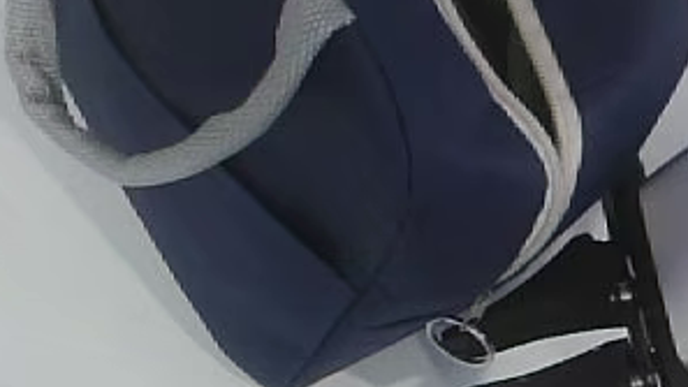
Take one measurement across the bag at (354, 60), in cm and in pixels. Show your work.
True size ≈ 21.7 cm
Endpoints: (10, 60), (686, 60)
Size in pixels = 686 − 10 = 676 px
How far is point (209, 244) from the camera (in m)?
0.389
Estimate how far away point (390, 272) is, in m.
0.347
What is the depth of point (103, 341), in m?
0.455
